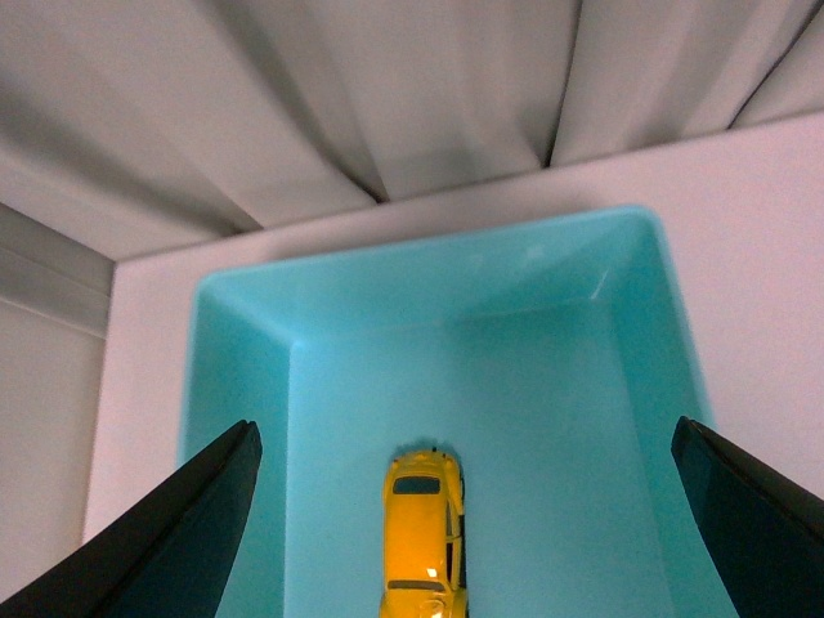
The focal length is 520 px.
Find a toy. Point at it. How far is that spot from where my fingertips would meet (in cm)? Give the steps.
Where the fingertips would meet: pixel (456, 424), depth ≈ 10.2 cm
Toy: pixel (424, 532), depth ≈ 27.3 cm
Ahead = object depth - fingertip depth = 27.3 - 10.2 = 17.1 cm
Right of the fingertips ≈ -0.2 cm
Down from the fingertips ≈ 9.3 cm
Total distance = √(ahead² + right² + down²) = √(17.1² + (-0.2)² + 9.3²) = 19.5 cm
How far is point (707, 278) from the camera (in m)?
0.330
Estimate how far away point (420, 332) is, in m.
0.356
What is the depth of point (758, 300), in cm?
32.0
